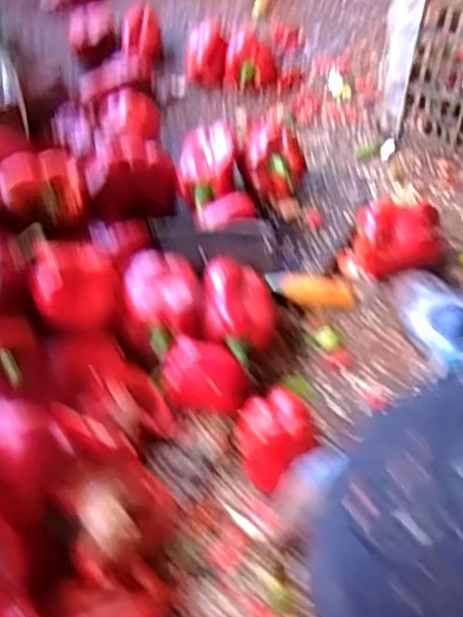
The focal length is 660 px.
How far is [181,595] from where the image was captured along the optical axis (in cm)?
63.1

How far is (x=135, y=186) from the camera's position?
88.0 cm

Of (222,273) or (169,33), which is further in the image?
(169,33)

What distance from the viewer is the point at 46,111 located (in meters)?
0.859

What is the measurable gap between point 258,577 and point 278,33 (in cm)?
97.4

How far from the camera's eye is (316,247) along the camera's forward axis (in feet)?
2.915

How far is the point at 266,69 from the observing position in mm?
1147

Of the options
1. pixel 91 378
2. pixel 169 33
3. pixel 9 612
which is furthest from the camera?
pixel 169 33

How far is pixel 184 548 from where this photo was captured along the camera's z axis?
0.653 metres

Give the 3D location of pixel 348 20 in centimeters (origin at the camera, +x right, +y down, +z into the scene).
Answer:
(21.2, -52.9, 124.4)

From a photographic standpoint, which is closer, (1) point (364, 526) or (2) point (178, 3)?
(1) point (364, 526)

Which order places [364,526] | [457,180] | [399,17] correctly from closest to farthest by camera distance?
[364,526], [399,17], [457,180]

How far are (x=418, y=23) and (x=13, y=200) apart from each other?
56.3 centimetres

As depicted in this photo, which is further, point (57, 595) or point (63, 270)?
point (63, 270)

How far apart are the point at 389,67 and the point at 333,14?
15.43 inches

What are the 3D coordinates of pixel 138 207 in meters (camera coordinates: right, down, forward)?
(-0.129, -0.139, 0.900)

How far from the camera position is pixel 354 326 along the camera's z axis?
0.824 metres

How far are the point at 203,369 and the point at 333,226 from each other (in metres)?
0.327

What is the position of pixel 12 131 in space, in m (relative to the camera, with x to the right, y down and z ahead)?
(-0.271, -0.219, 0.792)

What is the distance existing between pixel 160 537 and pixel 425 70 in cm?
70.5

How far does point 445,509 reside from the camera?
198 millimetres

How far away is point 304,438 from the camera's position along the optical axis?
656mm

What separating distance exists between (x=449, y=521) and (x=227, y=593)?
1.614ft
